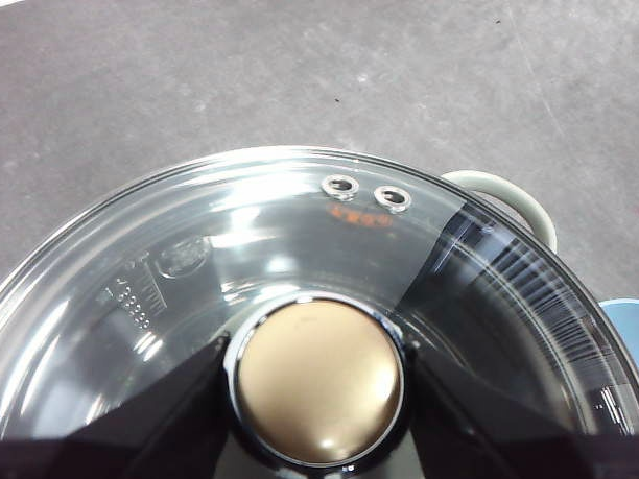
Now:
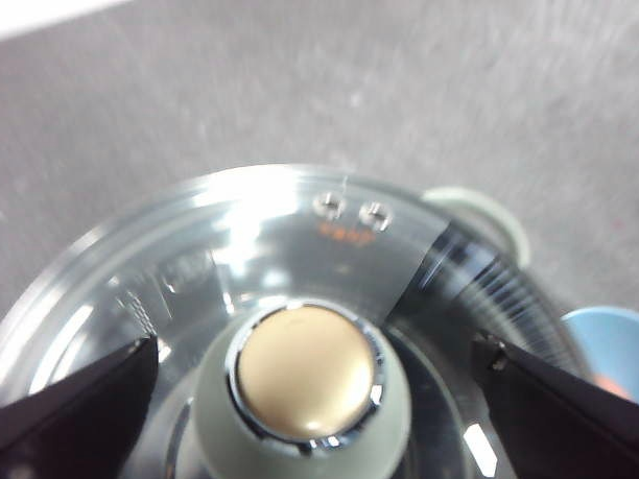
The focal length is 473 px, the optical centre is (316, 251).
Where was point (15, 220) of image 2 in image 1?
[3, 203]
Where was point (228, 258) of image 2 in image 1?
[228, 242]
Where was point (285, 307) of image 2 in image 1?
[294, 301]
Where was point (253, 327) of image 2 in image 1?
[256, 325]
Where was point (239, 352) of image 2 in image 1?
[240, 357]
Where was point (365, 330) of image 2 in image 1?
[386, 326]
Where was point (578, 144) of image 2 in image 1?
[598, 127]
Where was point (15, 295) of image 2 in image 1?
[2, 282]
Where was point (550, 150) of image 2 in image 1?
[569, 134]
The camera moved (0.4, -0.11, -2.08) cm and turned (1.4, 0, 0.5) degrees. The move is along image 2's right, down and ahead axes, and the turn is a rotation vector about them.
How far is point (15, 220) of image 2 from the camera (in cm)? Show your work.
In image 1: (3, 203)
Lens distortion: small
Without the rotation = (3, 203) rotated by (-1.4, 0, -0.5) degrees = (3, 217)
Shift in x = 3 - 15 = -12 px
Pixels from centre = 3 - 316 = -313 px
Depth = (focal length * move right - pixels from centre * move ahead) / shift = (473 * 0.4 - (-313) * (-2.08)) / (-12) = (189.2 - 651.04) / (-12) = -461.84 / (-12) = 38.5 cm
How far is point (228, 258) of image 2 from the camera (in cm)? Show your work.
In image 1: (228, 242)
Lens distortion: small
Without the rotation = (228, 242) rotated by (-1.4, 0, -0.5) degrees = (228, 254)
Shift in y = 254 - 258 = -4 px, too small to triangulate
Depth by eye ≈ 24.2 cm
